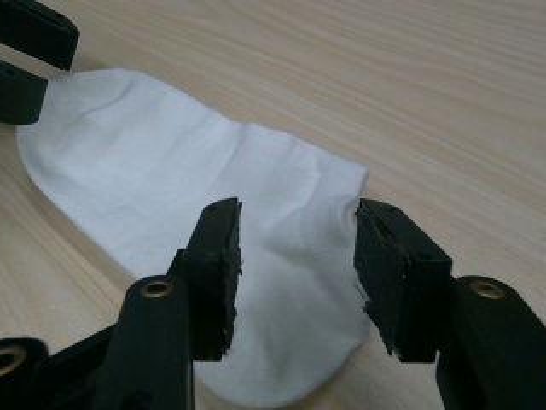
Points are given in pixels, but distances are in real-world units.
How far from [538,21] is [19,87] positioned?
0.889ft

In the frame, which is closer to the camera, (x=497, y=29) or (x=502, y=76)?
(x=502, y=76)

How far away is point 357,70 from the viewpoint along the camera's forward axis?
0.201 m

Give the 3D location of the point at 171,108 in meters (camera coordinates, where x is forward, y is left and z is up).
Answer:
(0.181, 0.050, 0.047)

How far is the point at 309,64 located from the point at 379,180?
0.086m

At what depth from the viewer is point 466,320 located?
6.1 centimetres

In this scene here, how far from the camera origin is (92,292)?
0.139m

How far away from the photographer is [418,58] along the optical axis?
203mm

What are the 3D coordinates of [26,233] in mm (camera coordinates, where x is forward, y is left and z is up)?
(156, 106, -12)

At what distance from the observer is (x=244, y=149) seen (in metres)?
0.164

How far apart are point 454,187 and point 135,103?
0.498 feet

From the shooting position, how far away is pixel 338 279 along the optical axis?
0.357ft

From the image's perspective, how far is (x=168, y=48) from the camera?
22.4 cm

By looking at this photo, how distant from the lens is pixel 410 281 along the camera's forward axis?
7.0cm

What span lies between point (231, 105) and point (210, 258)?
137 mm

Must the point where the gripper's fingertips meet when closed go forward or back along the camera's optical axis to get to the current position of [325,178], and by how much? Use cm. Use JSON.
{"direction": "forward", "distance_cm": 2.5}

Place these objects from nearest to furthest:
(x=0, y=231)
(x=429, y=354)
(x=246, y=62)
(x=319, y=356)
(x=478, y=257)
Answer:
(x=429, y=354), (x=319, y=356), (x=478, y=257), (x=0, y=231), (x=246, y=62)

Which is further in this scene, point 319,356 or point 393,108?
point 393,108

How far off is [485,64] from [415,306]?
0.179 meters

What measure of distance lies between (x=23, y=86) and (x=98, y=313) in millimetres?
97

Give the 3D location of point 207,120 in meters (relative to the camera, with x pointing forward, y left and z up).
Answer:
(0.178, 0.032, 0.041)

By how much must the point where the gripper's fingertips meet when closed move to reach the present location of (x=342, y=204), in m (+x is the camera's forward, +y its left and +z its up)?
(0.014, -0.017, 0.007)

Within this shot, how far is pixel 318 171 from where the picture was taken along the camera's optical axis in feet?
0.458

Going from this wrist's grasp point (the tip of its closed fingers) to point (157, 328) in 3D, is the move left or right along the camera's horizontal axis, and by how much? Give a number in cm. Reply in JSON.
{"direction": "left", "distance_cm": 2.5}

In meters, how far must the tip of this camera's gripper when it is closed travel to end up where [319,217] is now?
0.015

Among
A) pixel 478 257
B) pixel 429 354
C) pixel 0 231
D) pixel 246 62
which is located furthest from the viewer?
pixel 246 62
